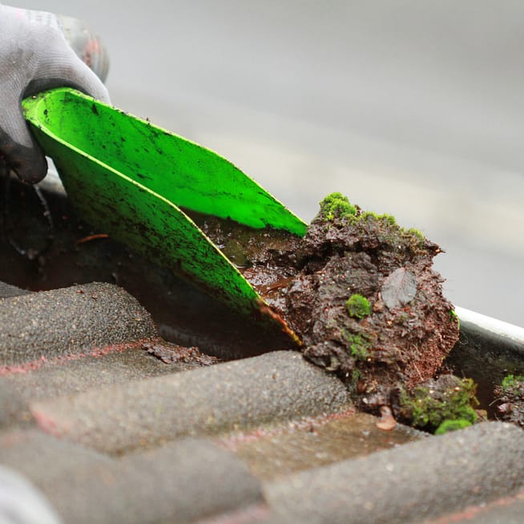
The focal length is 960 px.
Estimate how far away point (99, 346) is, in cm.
61.2
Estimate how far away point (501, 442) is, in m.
0.502
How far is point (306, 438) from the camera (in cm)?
51.8
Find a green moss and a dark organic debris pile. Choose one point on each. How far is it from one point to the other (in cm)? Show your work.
Green moss: at (440, 405), depth ≈ 55.2 cm
Dark organic debris pile: at (357, 301), depth ≈ 58.7 cm
Difference in the image plane ≈ 7.3 cm
Depth difference = 58.7 - 55.2 = 3.5 cm
Straight-line distance = √(difference in the image plane² + depth difference²) = √(7.3² + 3.5²) = 8.1 cm
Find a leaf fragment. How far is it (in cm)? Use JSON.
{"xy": [399, 288], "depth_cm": 59.8}
